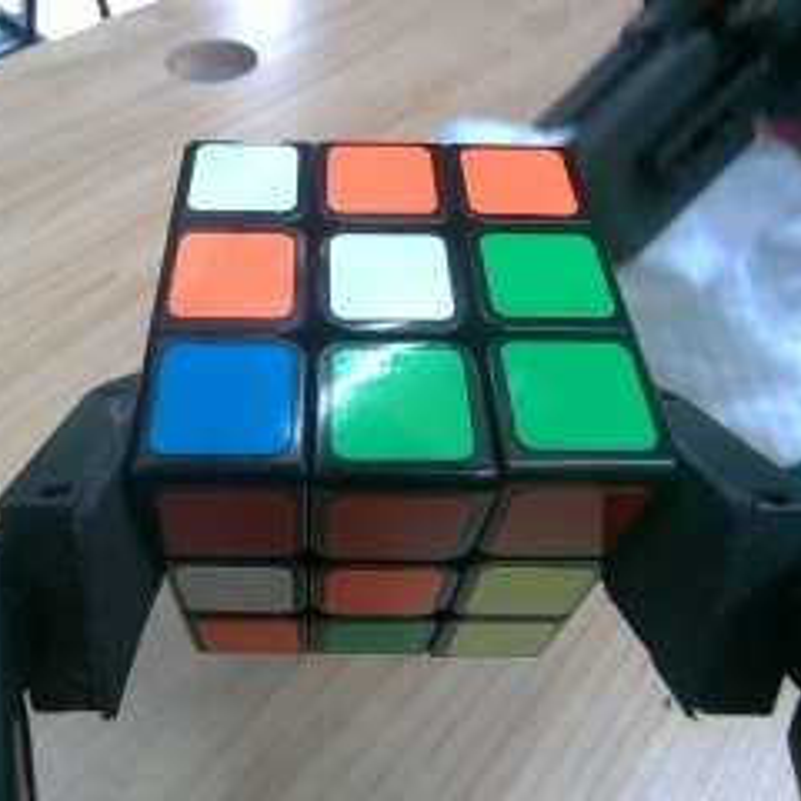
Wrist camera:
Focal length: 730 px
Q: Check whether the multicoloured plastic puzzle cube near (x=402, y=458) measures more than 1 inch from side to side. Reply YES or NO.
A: YES
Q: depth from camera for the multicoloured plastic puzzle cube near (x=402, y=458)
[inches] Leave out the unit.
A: 2.6
